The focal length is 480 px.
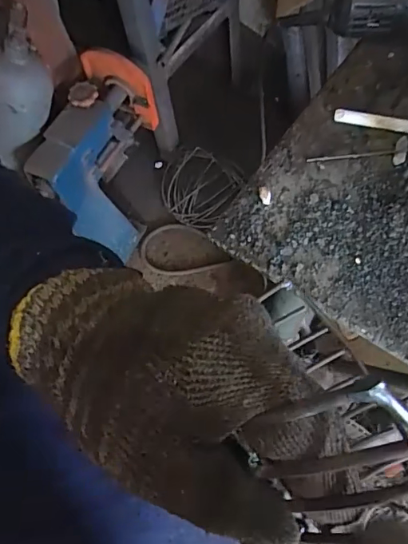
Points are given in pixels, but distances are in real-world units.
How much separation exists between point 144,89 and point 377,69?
76.6 cm

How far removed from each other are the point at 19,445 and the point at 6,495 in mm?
22

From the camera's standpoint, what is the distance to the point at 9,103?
107.2 centimetres

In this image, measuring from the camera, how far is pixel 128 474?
0.174 m

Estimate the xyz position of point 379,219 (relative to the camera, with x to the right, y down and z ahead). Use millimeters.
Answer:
(168, -47, 448)

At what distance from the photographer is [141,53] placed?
123.9 cm

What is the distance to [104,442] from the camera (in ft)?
0.589

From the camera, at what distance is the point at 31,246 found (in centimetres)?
29.6

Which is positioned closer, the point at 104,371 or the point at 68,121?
the point at 104,371

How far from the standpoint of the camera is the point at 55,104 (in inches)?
48.81

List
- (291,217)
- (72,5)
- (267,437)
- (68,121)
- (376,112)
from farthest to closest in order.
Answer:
1. (72,5)
2. (68,121)
3. (376,112)
4. (291,217)
5. (267,437)

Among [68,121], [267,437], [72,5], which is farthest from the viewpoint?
[72,5]

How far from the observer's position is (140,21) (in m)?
1.176

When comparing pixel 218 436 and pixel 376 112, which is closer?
pixel 218 436

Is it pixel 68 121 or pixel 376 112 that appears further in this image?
pixel 68 121

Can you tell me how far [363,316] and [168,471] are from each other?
0.286m

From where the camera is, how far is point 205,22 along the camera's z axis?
4.407ft

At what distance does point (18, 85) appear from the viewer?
1.039 meters

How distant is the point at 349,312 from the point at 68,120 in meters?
0.973

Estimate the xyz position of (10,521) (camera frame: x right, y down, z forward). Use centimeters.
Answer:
(-8.6, 11.4, 21.7)

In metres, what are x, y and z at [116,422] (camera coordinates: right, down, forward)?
(-0.031, 0.056, 0.176)

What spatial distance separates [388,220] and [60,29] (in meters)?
0.916

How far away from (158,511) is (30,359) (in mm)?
115
